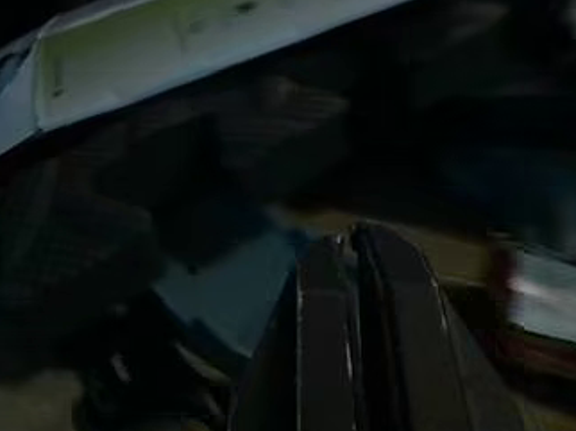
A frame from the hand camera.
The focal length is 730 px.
Q1. What's the depth of the spot at pixel 489,201 in this frame (cm)?
A1. 21.5

Q2. What's the depth of the spot at pixel 324,253 in this frame (cm)?
A2. 9.4

Q3. What's the depth of the spot at pixel 530,202 in this frame (cm)?
A3. 21.1

